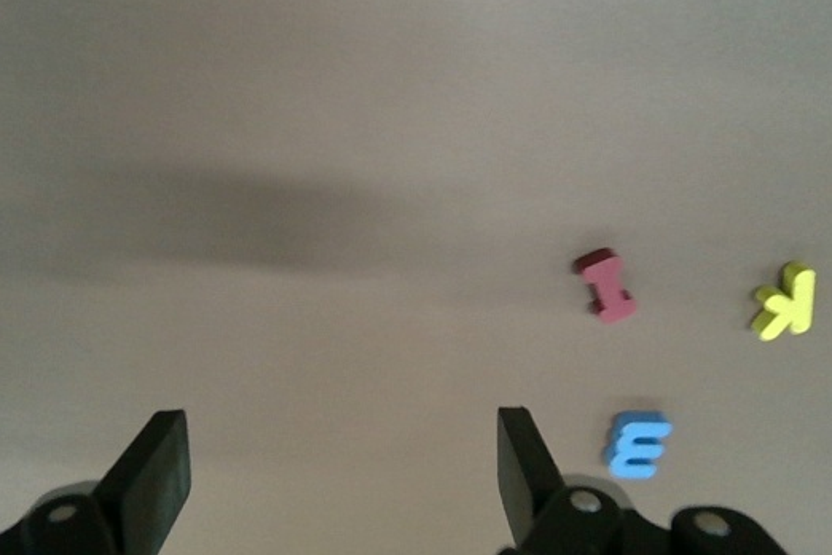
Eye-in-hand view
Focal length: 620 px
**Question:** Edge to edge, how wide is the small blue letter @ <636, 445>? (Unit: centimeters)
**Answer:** 2.6 cm

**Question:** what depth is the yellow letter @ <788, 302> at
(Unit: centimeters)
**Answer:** 26.5 cm

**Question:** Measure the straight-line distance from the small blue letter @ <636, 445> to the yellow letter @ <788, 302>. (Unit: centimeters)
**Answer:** 9.7 cm

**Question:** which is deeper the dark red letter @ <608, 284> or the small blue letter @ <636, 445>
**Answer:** the small blue letter

